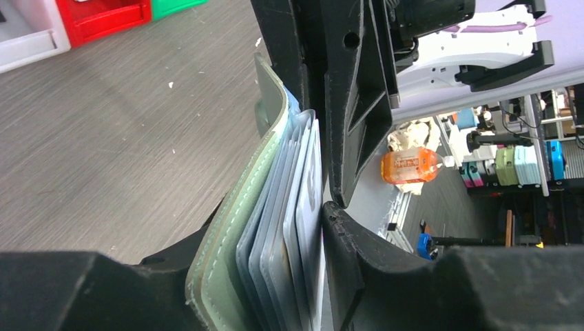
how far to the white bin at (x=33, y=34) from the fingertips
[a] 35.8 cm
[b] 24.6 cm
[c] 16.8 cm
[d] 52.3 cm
[a]

